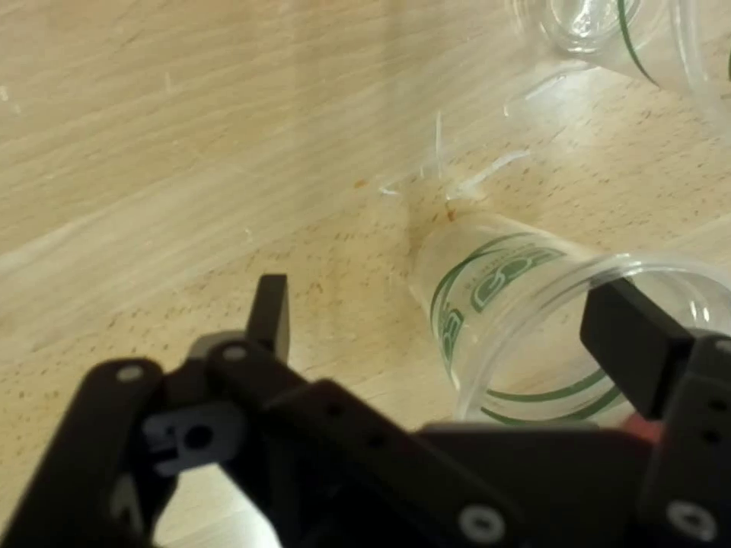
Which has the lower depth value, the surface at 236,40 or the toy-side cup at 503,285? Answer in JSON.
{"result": "toy-side cup at 503,285"}

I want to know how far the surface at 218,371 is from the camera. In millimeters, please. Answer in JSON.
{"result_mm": 107}

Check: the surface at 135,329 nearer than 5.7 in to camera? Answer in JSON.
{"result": false}

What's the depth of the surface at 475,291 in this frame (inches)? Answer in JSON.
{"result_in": 7.9}

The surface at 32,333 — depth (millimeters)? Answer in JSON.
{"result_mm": 239}

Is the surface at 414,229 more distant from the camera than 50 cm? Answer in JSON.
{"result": false}

